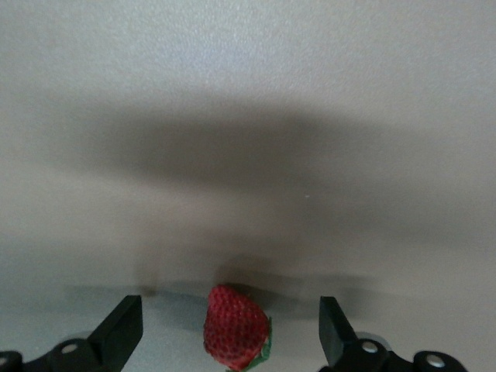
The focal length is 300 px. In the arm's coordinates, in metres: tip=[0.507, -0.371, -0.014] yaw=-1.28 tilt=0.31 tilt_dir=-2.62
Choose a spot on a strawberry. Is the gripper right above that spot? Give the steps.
Strawberry: at (236, 329)
Where the gripper would land: (231, 302)
Offset right in the picture ≈ 0.002 m
Offset up in the picture ≈ 0.012 m (as if seen from straight overhead; perspective puts the point's pixel below the landing spot)
Picture right, in the arm's axes = (cos(yaw), sin(yaw)) = (cos(-1.28), sin(-1.28)) = (0.287, -0.958)
Picture up, in the arm's axes = (-sin(yaw), cos(yaw)) = (0.958, 0.287)
Move = offset right × picture right + offset up × picture up = 0.002 × (0.287, -0.958) + 0.012 × (0.958, 0.287) = (0.012, 0.002) m
New position = tip + move = (0.507, -0.371) + (0.012, 0.002) = (0.519, -0.369) m
Length of the move = √(0.012² + 0.002²) = 0.012 m
Lined up (within 0.02 m)? 0.012 < 0.02, so yes
